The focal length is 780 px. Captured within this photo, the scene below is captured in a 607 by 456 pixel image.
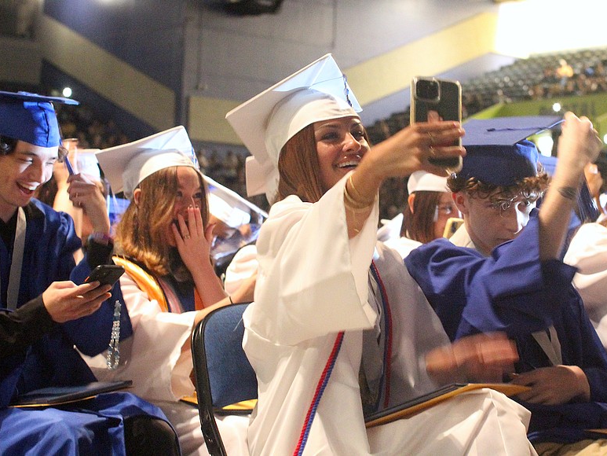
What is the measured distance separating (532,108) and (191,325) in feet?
44.9

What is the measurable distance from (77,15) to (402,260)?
49.3 feet

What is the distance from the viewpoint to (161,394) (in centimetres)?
272

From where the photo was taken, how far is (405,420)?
1.82 m

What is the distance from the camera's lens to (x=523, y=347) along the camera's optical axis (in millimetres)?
2321

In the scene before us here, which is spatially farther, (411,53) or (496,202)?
(411,53)

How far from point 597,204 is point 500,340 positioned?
2995 millimetres

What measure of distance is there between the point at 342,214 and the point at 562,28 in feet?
64.0

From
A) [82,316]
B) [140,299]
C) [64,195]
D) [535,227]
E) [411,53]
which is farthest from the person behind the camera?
[411,53]

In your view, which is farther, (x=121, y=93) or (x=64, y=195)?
(x=121, y=93)

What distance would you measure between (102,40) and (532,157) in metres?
14.3

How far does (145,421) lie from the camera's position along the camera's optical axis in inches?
93.1

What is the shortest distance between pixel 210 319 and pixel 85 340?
0.64 meters

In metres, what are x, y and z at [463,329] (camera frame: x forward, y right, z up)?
(2.16, 0.45, -0.28)

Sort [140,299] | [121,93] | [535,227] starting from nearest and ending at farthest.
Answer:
[535,227] → [140,299] → [121,93]

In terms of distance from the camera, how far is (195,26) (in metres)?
14.3

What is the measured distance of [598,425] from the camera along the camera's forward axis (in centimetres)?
221

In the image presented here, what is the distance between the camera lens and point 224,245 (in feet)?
14.4

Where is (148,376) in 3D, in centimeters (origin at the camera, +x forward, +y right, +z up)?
(271, -54, -52)

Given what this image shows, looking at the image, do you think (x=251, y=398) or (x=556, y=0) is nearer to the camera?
(x=251, y=398)

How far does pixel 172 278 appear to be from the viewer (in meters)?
3.22

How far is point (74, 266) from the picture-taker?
2658mm

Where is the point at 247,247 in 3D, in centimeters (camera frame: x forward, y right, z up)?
(369, -26, -9)
